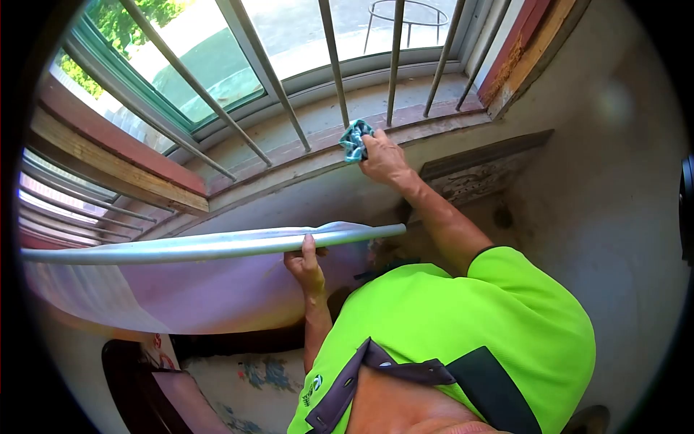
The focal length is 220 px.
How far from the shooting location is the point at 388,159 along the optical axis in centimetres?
42.3

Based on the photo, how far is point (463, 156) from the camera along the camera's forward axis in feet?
2.553

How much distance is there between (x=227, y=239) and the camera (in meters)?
0.352

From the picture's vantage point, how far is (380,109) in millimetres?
562

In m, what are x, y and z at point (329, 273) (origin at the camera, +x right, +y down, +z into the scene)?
(-0.146, 0.301, 1.042)

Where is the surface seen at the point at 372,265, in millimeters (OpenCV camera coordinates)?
(38, 156, 624)

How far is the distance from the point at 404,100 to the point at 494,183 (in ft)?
3.176

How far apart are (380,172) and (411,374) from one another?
13.68 inches

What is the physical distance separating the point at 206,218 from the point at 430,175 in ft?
2.646

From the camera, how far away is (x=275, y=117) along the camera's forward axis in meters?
0.577

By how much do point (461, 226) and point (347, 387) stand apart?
31.9cm

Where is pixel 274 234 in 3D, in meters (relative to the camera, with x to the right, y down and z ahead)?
(-0.158, 0.044, 0.395)

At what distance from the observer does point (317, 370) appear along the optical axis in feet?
0.765

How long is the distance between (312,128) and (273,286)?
467 mm

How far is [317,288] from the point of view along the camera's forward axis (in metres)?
0.407

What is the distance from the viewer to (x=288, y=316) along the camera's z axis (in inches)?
35.74

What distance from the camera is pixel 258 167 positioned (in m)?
0.514
